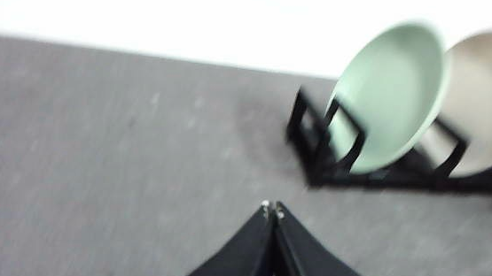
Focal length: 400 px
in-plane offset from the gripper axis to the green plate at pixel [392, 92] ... right 158 millimeters, then down 62 millimeters
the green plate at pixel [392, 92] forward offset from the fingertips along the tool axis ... 402 millimeters
